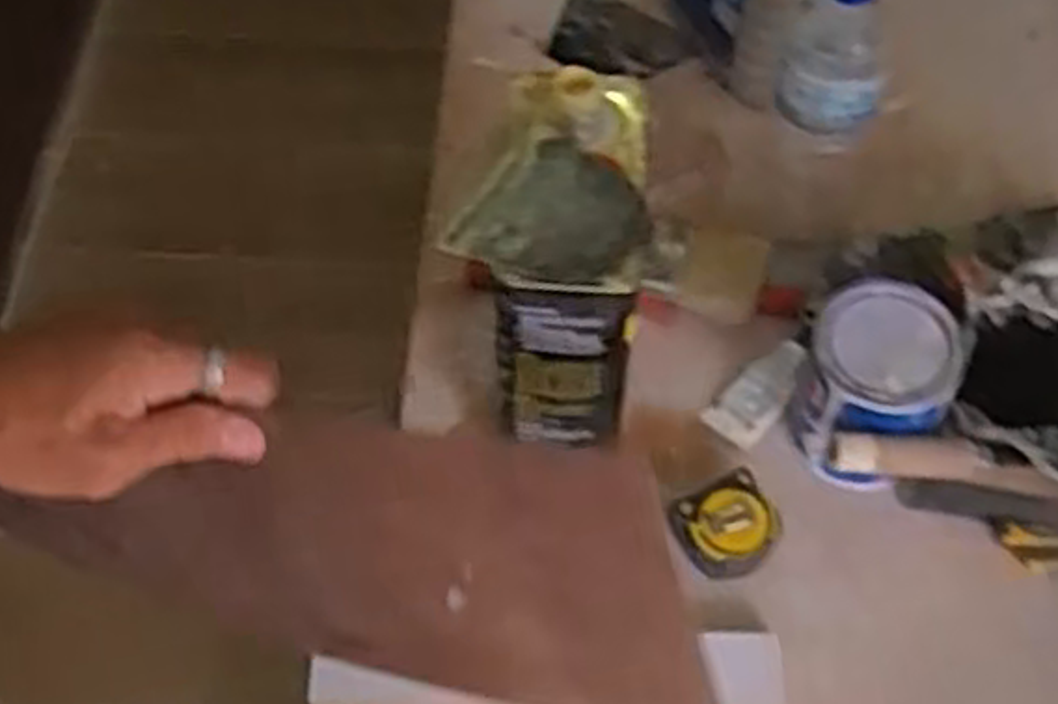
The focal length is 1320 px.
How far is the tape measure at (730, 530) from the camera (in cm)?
92.7
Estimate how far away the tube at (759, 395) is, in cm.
99.5
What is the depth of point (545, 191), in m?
0.78
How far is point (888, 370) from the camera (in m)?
0.89
